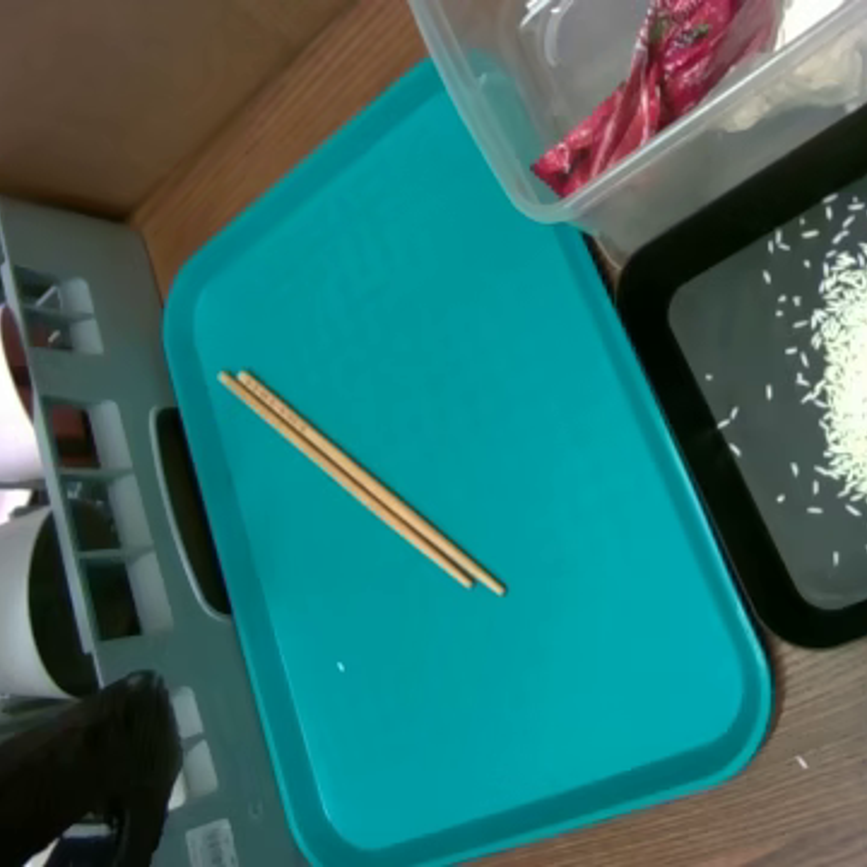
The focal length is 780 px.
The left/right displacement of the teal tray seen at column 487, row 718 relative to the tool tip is 3 centimetres to the left.
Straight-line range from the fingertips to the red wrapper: 30 centimetres.
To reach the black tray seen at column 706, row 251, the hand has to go right.
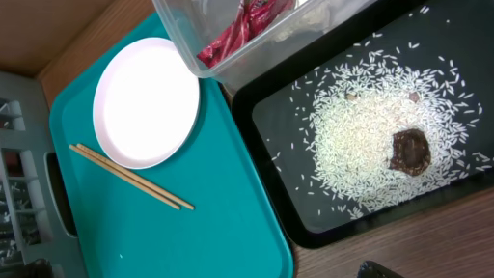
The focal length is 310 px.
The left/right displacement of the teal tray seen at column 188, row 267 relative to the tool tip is 2 centimetres to the left.
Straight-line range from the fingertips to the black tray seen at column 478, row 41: 34 centimetres.
